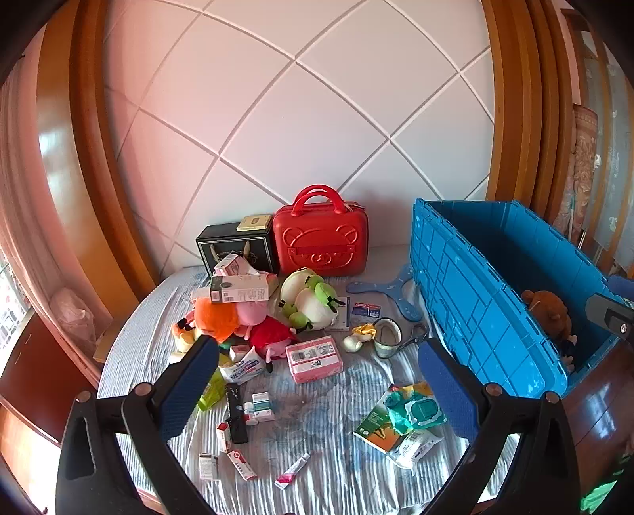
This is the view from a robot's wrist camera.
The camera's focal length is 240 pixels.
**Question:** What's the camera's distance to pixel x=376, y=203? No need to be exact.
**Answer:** Approximately 88 cm.

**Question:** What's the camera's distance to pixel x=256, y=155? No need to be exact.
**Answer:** Approximately 76 cm.

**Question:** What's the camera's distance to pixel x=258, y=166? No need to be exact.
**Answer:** Approximately 78 cm.

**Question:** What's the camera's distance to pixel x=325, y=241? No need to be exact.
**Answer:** Approximately 75 cm.

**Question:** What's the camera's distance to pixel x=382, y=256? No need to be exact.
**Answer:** Approximately 93 cm.

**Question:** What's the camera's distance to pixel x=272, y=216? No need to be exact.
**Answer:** Approximately 87 cm.

